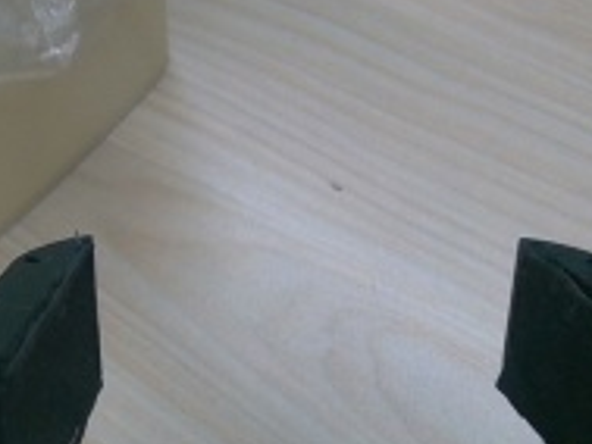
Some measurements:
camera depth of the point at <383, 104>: 25.1 cm.
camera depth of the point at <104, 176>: 22.5 cm.
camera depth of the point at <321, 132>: 24.1 cm.
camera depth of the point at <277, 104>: 24.7 cm.
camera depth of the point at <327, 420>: 18.7 cm.
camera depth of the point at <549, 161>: 24.1 cm.
